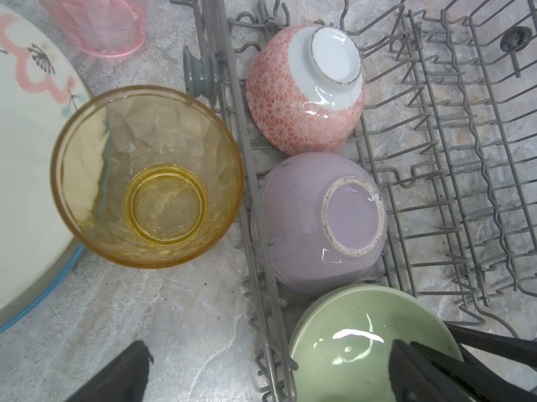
the dish rack at [473, 141] left/right of gripper: right
the small pink flower-patterned bowl at [304, 84] left/right of gripper: right
the small lilac ceramic bowl at [324, 218] left/right of gripper: right
the dish rack at [473, 141] along-axis distance ahead of gripper (cm): 28.0
